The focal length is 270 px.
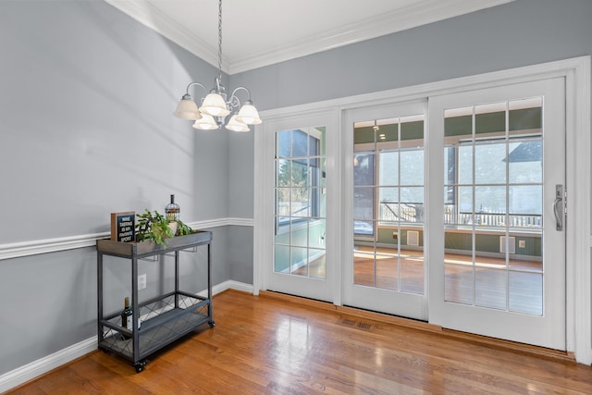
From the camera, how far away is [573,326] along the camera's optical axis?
1.93m

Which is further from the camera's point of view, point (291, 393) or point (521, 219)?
point (521, 219)

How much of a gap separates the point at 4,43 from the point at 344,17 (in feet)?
7.96

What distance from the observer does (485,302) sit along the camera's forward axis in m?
2.19

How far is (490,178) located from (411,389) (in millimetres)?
1657

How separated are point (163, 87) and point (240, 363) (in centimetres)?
240

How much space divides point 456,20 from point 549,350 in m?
2.63

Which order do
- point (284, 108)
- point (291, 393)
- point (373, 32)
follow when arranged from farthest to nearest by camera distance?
point (284, 108)
point (373, 32)
point (291, 393)

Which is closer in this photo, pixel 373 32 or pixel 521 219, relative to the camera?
pixel 521 219

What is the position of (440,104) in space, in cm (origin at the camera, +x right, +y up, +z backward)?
(123, 79, -231)

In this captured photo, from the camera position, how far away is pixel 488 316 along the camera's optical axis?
2.16 meters

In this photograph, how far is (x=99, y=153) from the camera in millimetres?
2037

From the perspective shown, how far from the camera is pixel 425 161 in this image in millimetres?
2412

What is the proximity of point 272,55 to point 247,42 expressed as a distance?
11.6 inches

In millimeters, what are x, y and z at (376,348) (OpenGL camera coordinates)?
(613, -1142, -2062)

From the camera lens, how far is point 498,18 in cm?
210

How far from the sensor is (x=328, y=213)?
281 centimetres

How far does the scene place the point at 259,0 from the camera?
2246 mm

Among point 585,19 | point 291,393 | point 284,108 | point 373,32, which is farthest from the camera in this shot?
point 284,108

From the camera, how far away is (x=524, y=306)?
2086mm

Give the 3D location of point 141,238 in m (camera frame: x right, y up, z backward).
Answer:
(-1.15, -0.30, -2.03)

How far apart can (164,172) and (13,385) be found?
5.57ft
